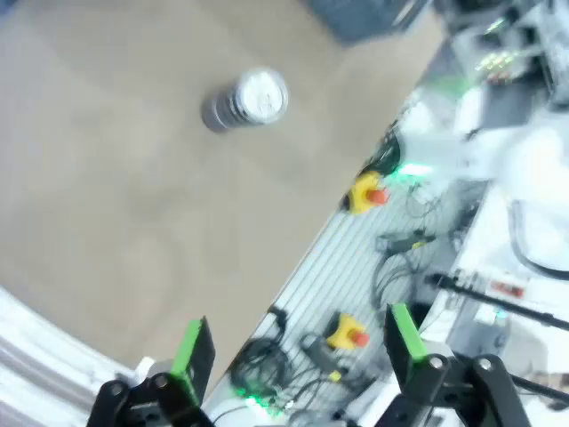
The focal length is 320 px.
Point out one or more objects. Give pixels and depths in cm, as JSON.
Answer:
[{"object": "can", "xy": [244, 100], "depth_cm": 30.6}]

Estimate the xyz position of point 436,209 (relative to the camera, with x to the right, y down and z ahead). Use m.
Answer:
(0.469, -0.066, 0.966)

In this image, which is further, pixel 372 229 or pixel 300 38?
pixel 372 229

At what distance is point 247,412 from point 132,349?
1.159 feet

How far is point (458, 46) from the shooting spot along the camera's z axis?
2048 millimetres

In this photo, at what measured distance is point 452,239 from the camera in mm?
998

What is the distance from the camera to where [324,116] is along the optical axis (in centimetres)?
51.7

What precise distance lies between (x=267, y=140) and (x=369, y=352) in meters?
0.710

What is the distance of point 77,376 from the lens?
1.168ft

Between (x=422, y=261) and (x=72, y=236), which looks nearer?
(x=72, y=236)

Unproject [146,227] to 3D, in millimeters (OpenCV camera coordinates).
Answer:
(-192, -4, 398)

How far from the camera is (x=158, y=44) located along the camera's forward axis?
0.354 m

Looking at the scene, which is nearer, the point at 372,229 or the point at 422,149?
the point at 422,149

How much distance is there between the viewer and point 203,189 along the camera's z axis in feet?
1.416

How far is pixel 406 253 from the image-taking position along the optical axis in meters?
0.915

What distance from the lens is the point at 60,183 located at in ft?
1.070

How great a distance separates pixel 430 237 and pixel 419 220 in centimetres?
8.3

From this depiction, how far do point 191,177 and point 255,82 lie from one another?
6.67 inches
